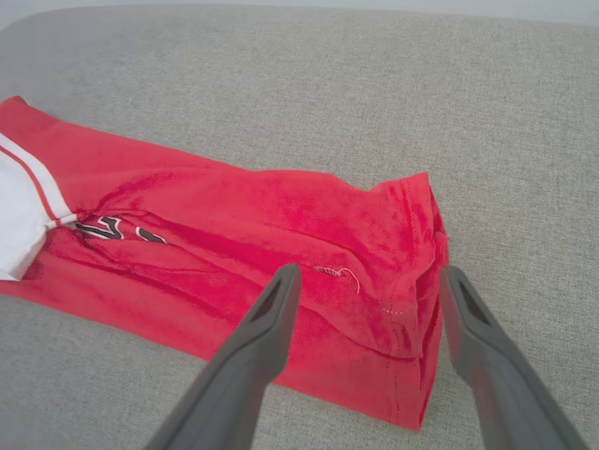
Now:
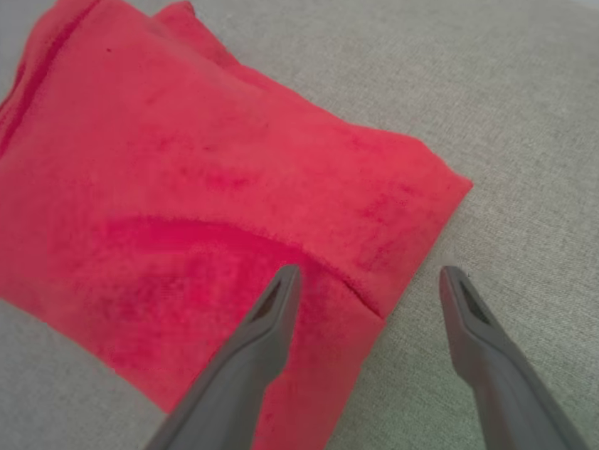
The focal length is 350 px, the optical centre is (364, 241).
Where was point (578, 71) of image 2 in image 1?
[375, 68]
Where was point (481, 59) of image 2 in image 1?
[309, 79]
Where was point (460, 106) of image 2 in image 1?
[299, 116]
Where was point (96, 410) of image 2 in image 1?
[115, 373]
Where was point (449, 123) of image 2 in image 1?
[293, 129]
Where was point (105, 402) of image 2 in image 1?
[120, 366]
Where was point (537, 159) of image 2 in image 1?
[352, 135]
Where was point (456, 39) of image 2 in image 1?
[291, 70]
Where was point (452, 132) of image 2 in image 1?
[297, 134]
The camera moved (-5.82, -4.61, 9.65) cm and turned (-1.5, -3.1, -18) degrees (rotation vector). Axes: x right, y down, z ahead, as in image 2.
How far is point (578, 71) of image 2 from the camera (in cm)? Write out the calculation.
Match in image 1: (375, 68)
Lens distortion: small
Without the rotation = (375, 68) rotated by (1.5, 3.1, 18) degrees = (450, 70)
Parallax in x = 450 - 578 = -128 px
Pixels from centre = 450 - 364 = 86 px
Depth = (focal length · move right - pixels from centre · move ahead) / parallax = (350 · (-5.82) - 86 · 9.65) / (-128) = (-2037 - 829.9) / (-128) = -2866.9 / (-128) = 22.4 cm
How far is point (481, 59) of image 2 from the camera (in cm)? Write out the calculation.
Match in image 1: (309, 79)
Lens distortion: small
Without the rotation = (309, 79) rotated by (1.5, 3.1, 18) degrees = (382, 62)
Parallax in x = 382 - 481 = -99 px
Pixels from centre = 382 - 364 = 18 px
Depth = (focal length · move right - pixels from centre · move ahead) / parallax = (350 · (-5.82) - 18 · 9.65) / (-99) = (-2037 - 173.7) / (-99) = -2210.7 / (-99) = 22.3 cm
